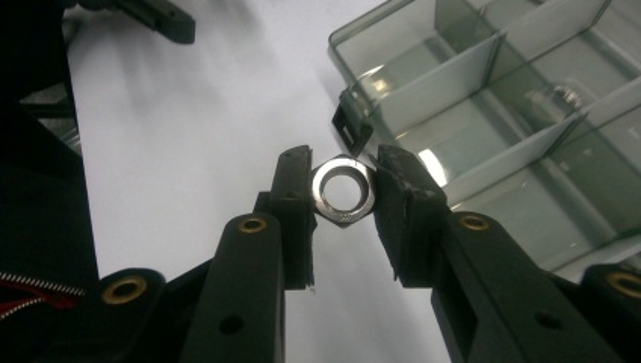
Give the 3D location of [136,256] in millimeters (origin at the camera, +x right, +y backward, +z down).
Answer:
(-116, -207, 48)

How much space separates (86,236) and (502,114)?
288 mm

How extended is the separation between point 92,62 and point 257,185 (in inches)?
8.35

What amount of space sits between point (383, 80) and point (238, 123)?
0.320 ft

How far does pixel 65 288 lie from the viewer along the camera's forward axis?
8.48 inches

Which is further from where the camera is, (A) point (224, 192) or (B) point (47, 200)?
(B) point (47, 200)

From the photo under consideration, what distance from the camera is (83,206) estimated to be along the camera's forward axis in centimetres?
26.7

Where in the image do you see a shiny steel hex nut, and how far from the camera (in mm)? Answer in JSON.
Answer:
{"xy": [345, 191], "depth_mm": 183}

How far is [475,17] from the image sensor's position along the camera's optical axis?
0.15 metres

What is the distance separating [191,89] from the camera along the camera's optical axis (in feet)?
0.79

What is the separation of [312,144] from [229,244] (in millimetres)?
135

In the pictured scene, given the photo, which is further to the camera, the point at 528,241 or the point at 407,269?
the point at 528,241

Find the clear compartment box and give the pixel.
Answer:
(501, 114)

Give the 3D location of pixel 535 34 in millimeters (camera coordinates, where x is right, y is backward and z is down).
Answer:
(104, -157, -71)

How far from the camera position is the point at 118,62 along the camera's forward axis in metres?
0.28

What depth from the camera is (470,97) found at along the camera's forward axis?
181 millimetres

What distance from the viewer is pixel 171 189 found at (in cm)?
21.6

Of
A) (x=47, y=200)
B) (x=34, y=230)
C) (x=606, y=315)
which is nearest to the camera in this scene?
(x=606, y=315)

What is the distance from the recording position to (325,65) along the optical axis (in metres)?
0.21
